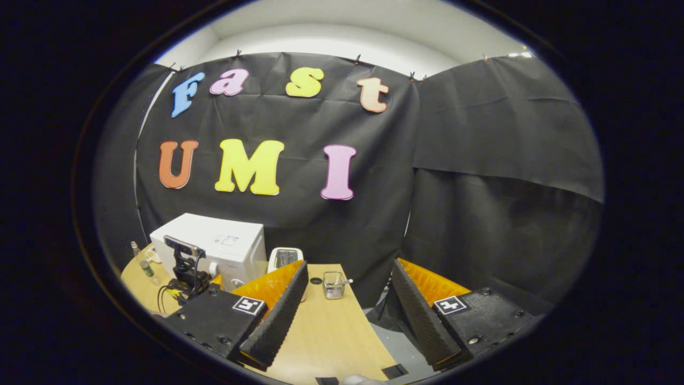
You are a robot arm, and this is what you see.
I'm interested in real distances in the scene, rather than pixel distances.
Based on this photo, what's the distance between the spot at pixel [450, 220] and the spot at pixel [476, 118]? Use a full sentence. The 3D distance between the spot at pixel [450, 220] and the spot at pixel [476, 118] comes to 51.8 centimeters.
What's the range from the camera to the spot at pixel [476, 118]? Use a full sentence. In this image, the depth of the spot at pixel [476, 118] is roughly 48.5 centimeters.
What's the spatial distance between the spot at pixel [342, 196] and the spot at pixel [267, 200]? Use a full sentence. The spot at pixel [342, 196] and the spot at pixel [267, 200] are 38.4 centimeters apart.
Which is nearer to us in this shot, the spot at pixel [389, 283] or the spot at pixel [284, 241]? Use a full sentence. Between the spot at pixel [389, 283] and the spot at pixel [284, 241], the one closer to the camera is the spot at pixel [284, 241].
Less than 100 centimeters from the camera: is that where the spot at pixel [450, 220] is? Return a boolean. True
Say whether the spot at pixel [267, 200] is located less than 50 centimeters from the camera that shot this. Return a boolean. False
